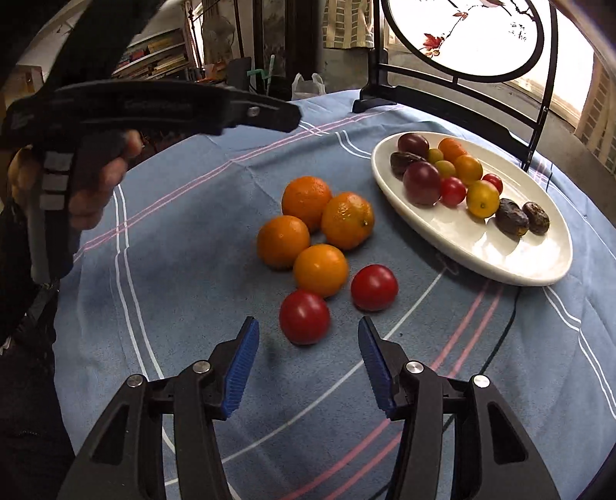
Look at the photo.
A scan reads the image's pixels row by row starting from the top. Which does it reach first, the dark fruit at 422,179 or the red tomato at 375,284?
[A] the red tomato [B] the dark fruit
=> [B]
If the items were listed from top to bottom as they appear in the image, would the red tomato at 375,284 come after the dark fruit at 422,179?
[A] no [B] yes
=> [B]
